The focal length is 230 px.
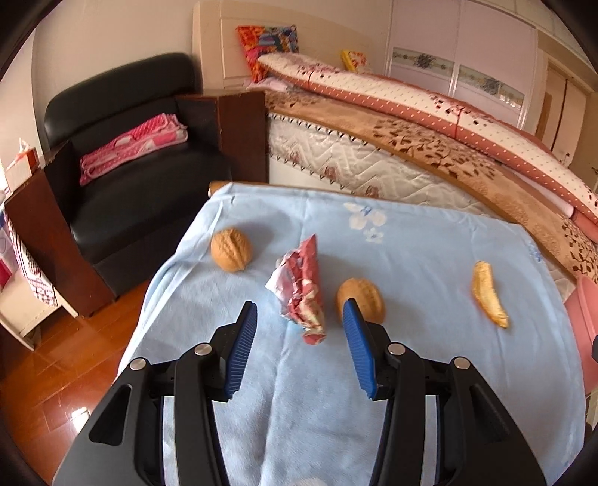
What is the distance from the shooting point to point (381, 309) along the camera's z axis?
139 mm

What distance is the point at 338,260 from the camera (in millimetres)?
200

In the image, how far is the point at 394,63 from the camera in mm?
1916

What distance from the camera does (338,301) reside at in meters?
0.148

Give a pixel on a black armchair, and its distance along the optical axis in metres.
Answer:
(146, 187), 0.549 metres

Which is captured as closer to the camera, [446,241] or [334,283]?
[334,283]

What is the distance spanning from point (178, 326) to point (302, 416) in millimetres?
101

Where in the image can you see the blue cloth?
[411, 269]

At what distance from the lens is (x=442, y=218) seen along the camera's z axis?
0.242 metres

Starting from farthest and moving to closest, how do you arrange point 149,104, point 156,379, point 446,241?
point 149,104
point 446,241
point 156,379

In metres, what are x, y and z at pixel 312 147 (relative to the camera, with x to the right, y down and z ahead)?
(0.038, -0.310, 0.673)

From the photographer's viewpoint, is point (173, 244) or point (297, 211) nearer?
point (297, 211)

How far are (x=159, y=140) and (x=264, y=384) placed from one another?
0.855 m

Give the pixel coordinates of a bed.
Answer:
(430, 142)

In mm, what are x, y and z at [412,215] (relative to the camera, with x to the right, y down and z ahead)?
(128, -36, 241)

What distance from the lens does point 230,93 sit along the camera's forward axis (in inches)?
22.85

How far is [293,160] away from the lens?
756 mm

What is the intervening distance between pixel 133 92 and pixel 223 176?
2.181 feet

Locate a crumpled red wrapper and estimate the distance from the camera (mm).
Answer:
(301, 295), 142 mm

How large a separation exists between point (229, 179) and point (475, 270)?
71.2cm

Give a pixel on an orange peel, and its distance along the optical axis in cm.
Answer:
(488,295), 16.4 cm

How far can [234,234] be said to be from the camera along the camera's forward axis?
0.175 metres
